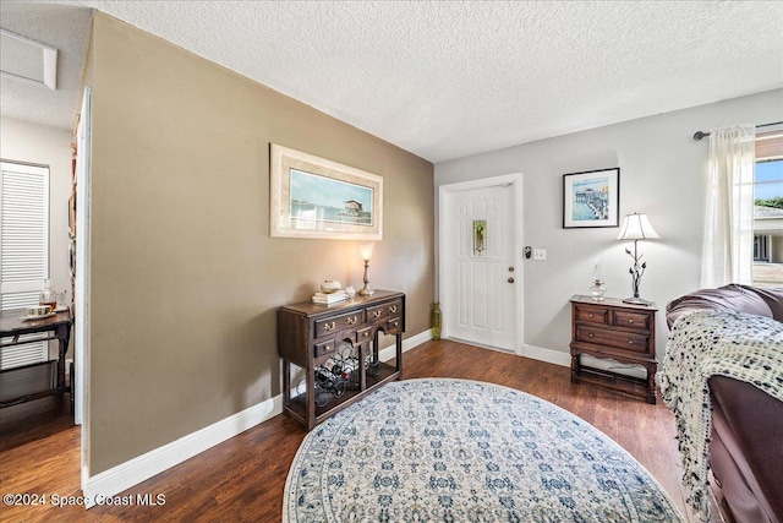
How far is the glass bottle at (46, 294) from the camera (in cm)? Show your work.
Endpoints: (50, 279), (50, 309)
Actual size ≈ 24.1 cm
Apparent size = 309 - 279 = 30 px
Focal length ≈ 290 px
Distance = focal length * actual size / apparent size = 290 * 24.1 / 30 = 233.0 cm
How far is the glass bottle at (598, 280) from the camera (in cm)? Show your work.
Endpoints: (598, 260), (598, 299)
Actual size ≈ 37.5 cm
Apparent size = 299 - 260 = 39 px
Distance = focal length * actual size / apparent size = 290 * 37.5 / 39 = 278.8 cm
